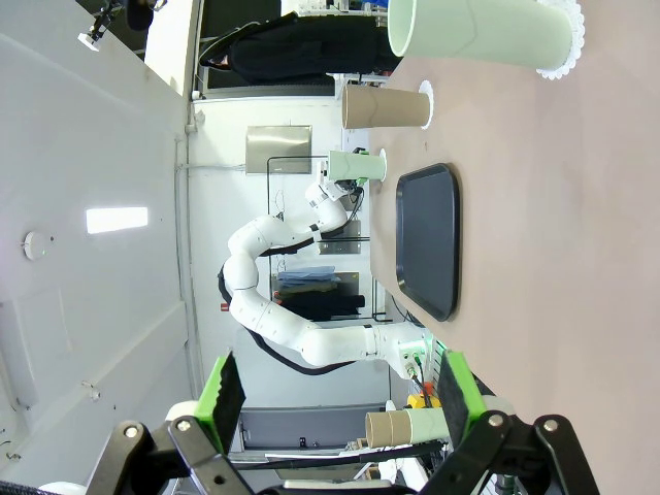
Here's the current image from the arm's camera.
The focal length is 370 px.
Along the camera's viewing axis, the surface at (285, 290) is 14.1 ft out.
Measured in 3D, the distance from the surface at (38, 104) to the surface at (285, 290) is 10.7 ft.
Seen from the camera, the surface at (123, 129) lies at a depth of 8.4 ft.
Judging by eye, the surface at (348, 26) is 6.9 ft from the camera.
The surface at (328, 65) sits 7.5 ft from the camera.
From the viewpoint of this photo, the surface at (38, 104) is 4.8 ft away.
